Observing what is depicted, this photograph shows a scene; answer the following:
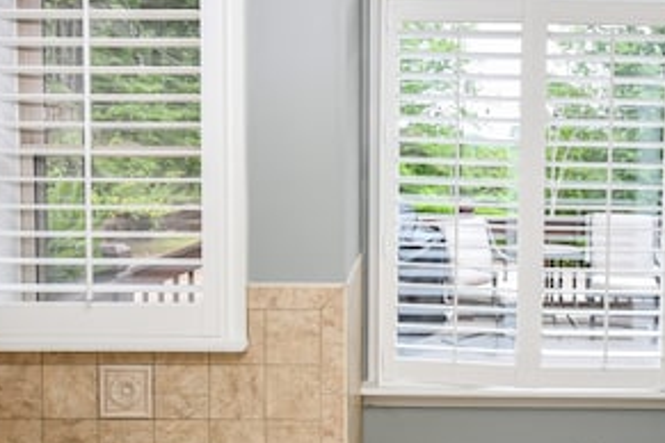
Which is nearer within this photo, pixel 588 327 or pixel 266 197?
pixel 266 197

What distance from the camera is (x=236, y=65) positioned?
1.86m

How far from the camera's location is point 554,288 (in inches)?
93.5

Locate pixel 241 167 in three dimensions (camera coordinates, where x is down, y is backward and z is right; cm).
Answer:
(-16, -191, -24)

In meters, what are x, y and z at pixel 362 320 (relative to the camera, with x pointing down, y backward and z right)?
(0.37, -2.54, 0.13)

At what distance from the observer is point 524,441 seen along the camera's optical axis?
8.30 ft

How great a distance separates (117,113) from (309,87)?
537mm

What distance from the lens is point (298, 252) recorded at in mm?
1959

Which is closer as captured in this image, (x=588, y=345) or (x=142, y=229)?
(x=142, y=229)

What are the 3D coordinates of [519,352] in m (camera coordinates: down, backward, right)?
(0.49, -2.44, 0.71)

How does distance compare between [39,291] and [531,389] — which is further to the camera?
[531,389]

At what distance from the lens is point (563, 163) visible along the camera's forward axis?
231cm

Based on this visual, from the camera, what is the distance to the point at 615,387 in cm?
241

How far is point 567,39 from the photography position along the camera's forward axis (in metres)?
2.25

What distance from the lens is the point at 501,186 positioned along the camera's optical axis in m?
2.36

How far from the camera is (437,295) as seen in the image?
247 centimetres

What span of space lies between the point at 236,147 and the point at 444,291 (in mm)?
991

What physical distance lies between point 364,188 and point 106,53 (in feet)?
3.27

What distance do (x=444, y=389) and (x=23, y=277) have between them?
1.45 metres

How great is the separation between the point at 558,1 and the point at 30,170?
1810mm

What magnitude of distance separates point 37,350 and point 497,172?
1547 millimetres
